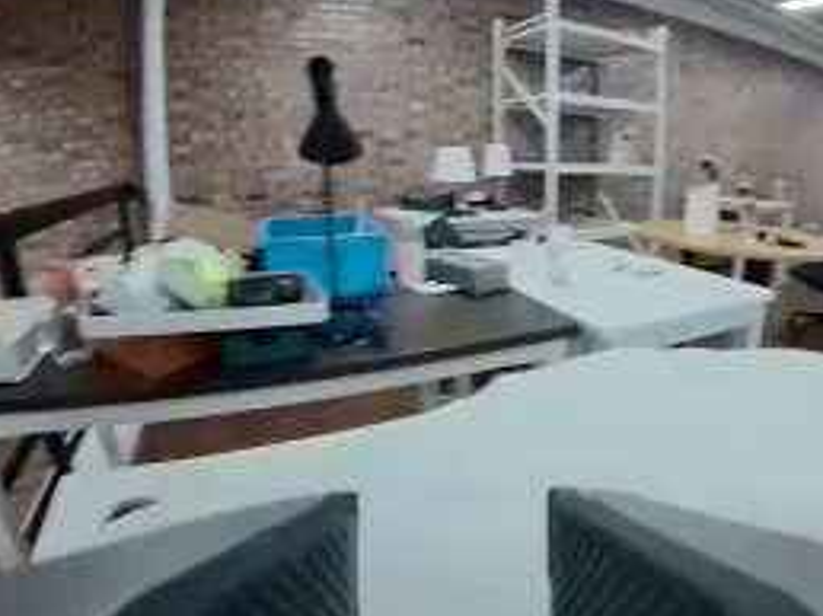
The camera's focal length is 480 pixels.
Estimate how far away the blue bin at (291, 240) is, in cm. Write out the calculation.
True size ≈ 29.2 cm
Opposite edges: (259, 255), (387, 255)
Size in the image = 387 − 259 = 128 px
Distance from the camera = focal length × true size / size in the image = 480 × 29.2 / 128 = 109.5 cm
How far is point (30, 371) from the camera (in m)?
0.664
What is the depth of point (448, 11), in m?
2.956
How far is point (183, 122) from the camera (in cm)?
250.4
